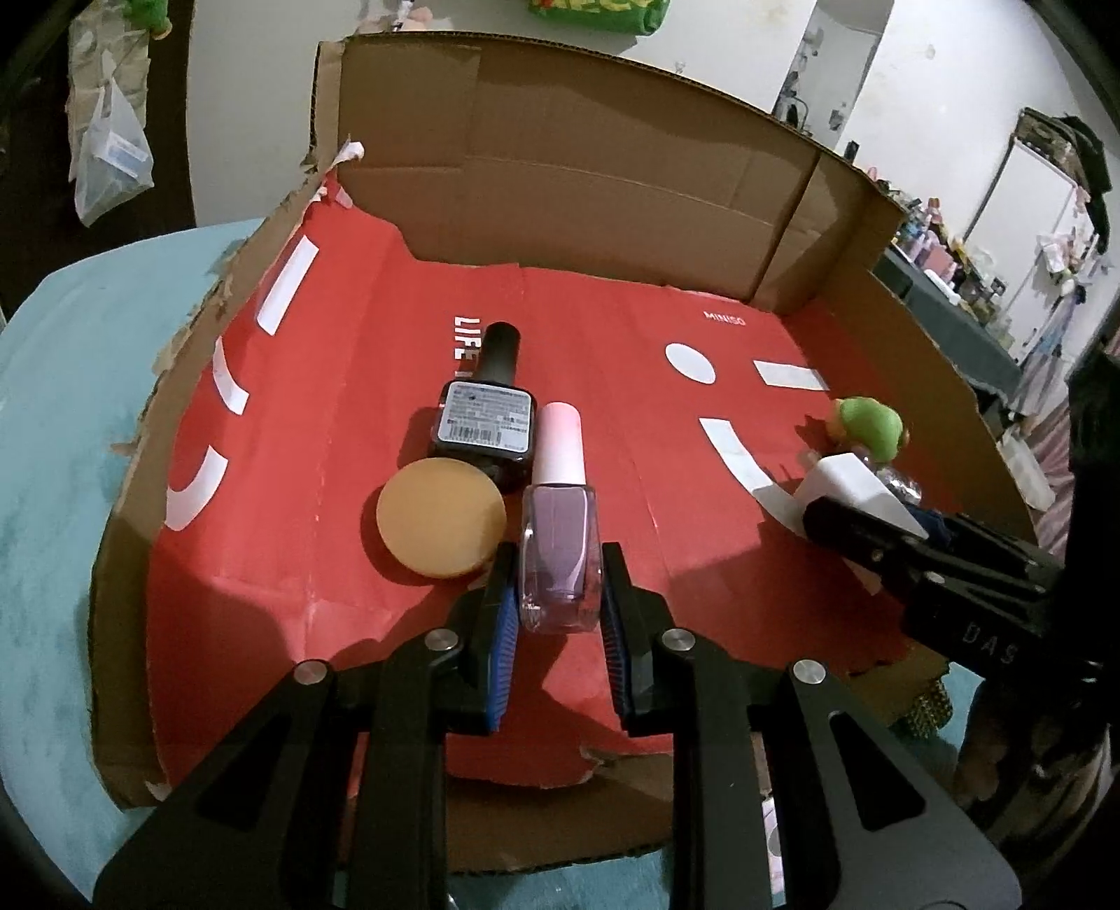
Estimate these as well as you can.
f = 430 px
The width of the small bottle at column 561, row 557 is 19 mm.
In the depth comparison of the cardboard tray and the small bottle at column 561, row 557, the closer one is the small bottle.
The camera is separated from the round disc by 120 mm.
